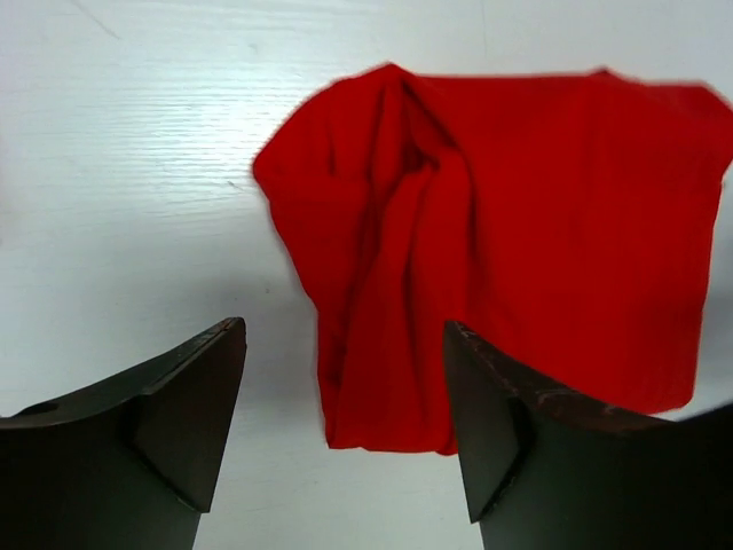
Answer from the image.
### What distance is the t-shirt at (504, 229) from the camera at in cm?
22.7 cm

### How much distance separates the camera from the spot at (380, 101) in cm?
23.1 cm

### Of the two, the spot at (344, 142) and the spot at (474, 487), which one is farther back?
The spot at (344, 142)

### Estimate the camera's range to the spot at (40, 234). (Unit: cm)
22.3 cm

